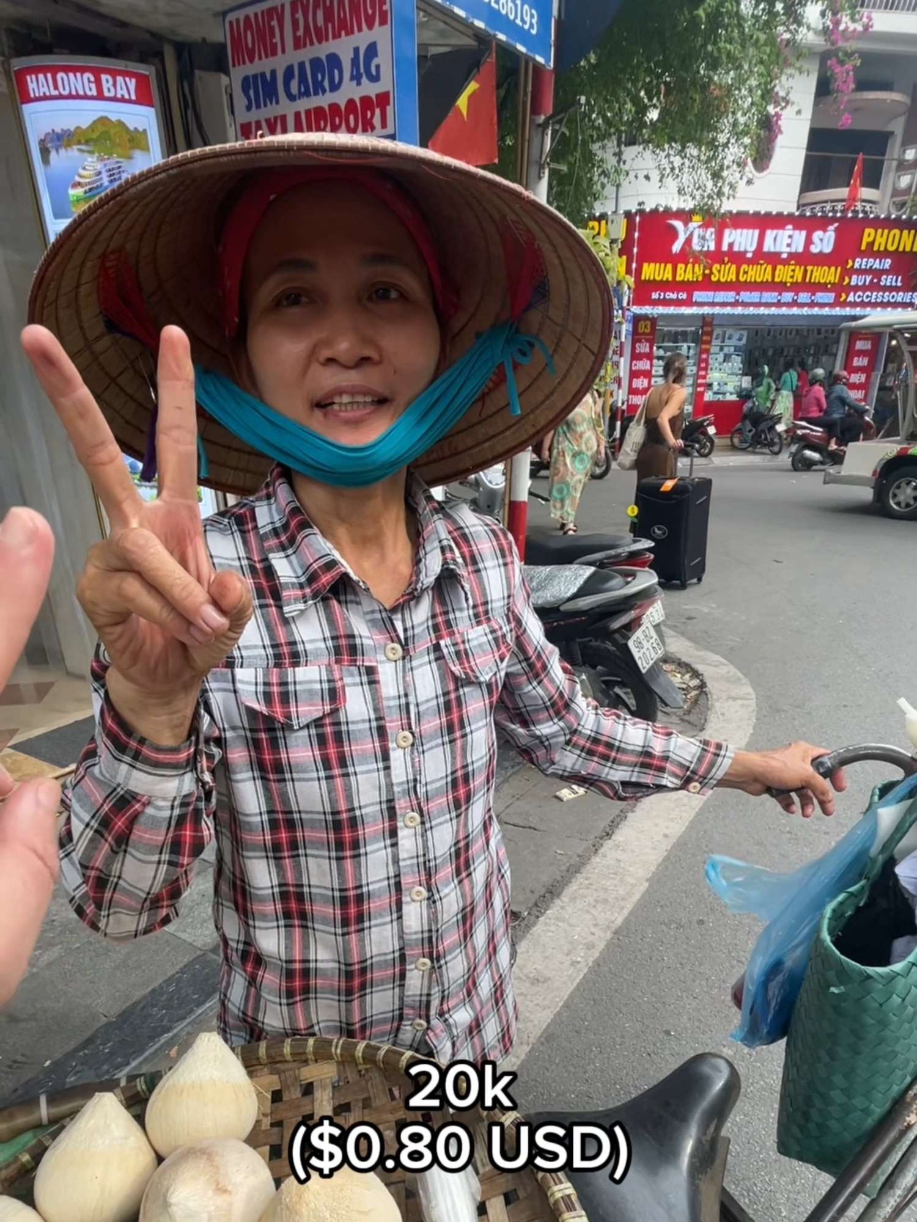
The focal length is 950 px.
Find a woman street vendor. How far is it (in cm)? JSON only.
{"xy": [331, 575], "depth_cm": 84.4}
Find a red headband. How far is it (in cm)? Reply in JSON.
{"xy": [308, 176], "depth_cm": 83.5}
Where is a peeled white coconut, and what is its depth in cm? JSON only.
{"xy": [202, 1098], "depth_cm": 74.7}
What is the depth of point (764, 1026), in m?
0.893
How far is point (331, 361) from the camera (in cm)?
83.5
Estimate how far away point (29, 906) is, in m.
0.610
